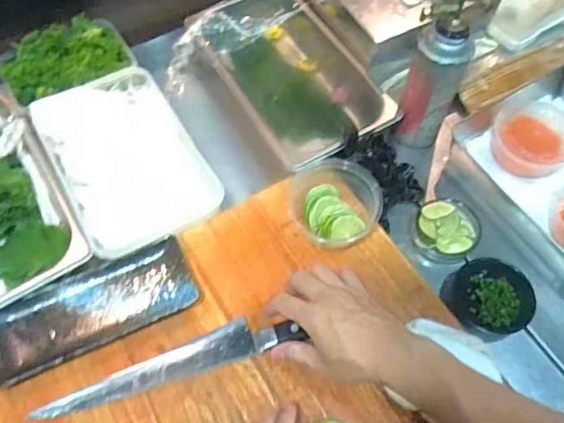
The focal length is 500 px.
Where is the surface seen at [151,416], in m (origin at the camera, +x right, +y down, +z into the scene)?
(-0.129, 0.203, 0.493)

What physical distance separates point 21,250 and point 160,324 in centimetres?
19.8

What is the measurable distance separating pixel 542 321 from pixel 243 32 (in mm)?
548

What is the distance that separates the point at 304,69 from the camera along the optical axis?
0.740 metres

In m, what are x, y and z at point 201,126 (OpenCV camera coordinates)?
(-0.119, -0.126, 0.740)

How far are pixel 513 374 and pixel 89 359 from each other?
45.3cm

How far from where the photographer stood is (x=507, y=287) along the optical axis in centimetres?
57.2

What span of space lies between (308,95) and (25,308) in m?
0.446

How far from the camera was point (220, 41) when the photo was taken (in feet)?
2.372

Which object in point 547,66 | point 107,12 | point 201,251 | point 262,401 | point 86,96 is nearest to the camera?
point 262,401

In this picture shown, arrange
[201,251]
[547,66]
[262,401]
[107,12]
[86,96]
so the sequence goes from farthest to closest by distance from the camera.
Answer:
[107,12] → [547,66] → [86,96] → [201,251] → [262,401]

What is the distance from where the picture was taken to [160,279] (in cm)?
55.0

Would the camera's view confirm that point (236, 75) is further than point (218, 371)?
Yes

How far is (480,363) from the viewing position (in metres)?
0.481

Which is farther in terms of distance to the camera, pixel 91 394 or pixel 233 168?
pixel 233 168

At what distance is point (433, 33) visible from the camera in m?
0.564

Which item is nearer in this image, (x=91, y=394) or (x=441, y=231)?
(x=91, y=394)

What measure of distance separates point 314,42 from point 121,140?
337mm

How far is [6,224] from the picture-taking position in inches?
23.01

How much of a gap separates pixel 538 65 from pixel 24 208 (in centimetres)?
73.2

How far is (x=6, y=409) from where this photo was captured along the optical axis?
492 mm

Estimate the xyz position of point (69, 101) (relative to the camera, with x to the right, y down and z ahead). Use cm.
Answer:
(-27.0, -13.9, 63.3)

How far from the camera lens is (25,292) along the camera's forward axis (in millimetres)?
530
